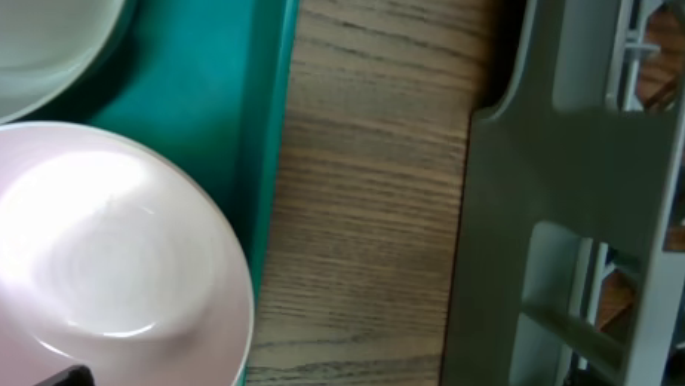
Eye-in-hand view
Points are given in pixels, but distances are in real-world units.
Q1. Measure the straight-line distance from the spot at column 587, row 156 to the spot at column 149, row 343.
A1. 17.6 centimeters

Q2. What's the camera's distance to the spot at column 60, row 61?
A2. 17.4 centimeters

Q3. Tell me how far into the scene the spot at column 587, row 156 sits, measured from the camera.
A3. 13.5 centimeters

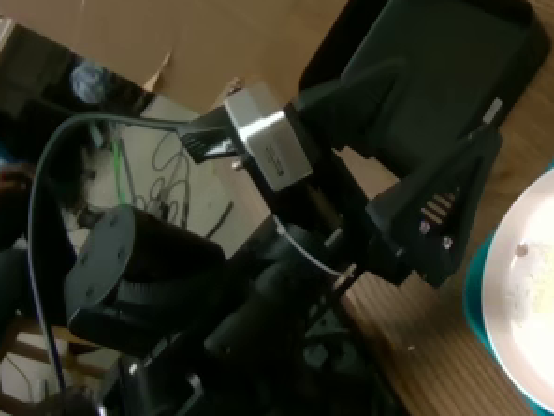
Q4. Measure the straight-line distance from the spot at column 551, row 85 to the spot at column 218, row 326.
A4. 33.3 centimeters

Q5. What's the camera's distance to the spot at column 551, row 85?
A5. 47.6 centimeters

Q6. Tell me how far into the scene the spot at column 221, row 38 sits, measured from the camera.
A6. 87.2 centimeters

